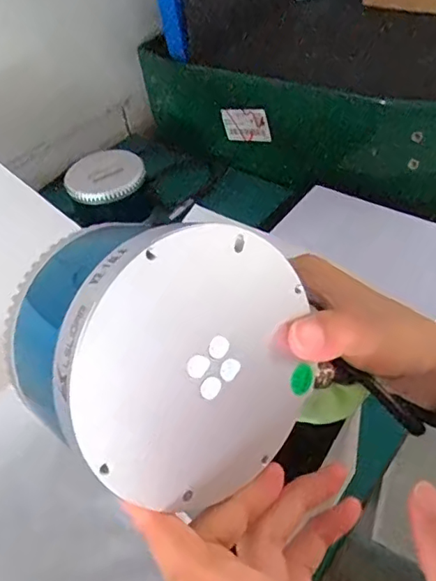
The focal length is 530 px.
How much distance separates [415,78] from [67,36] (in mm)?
603

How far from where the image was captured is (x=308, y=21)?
0.908 metres

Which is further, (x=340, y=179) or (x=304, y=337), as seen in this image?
(x=340, y=179)

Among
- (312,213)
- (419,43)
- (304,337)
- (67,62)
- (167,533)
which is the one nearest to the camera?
(167,533)

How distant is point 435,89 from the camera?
94.1cm

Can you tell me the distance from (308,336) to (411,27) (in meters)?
0.785

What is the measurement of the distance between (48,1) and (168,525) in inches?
28.66

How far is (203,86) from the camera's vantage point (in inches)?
28.04

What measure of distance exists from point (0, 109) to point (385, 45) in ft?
2.073

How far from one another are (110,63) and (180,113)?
0.140 meters

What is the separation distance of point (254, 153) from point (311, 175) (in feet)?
0.282

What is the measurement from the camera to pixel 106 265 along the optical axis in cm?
17.1

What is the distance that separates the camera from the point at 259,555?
19.8 centimetres

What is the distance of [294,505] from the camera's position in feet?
0.702

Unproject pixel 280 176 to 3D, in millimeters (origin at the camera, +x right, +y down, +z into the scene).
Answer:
(88, -162, 736)

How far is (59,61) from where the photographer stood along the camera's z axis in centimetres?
74.1

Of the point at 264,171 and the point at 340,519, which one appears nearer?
the point at 340,519

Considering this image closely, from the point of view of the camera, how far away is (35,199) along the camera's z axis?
0.464 metres

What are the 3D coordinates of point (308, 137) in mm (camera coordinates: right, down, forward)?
(116, -196, 663)

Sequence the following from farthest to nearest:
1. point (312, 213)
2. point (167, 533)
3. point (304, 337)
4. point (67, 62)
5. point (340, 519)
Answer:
point (67, 62) > point (312, 213) > point (340, 519) > point (304, 337) > point (167, 533)

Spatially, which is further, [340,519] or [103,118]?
[103,118]

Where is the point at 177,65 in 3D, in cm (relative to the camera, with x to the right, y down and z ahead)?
(-5.6, -31.4, 72.6)

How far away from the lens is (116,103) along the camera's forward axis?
829 millimetres
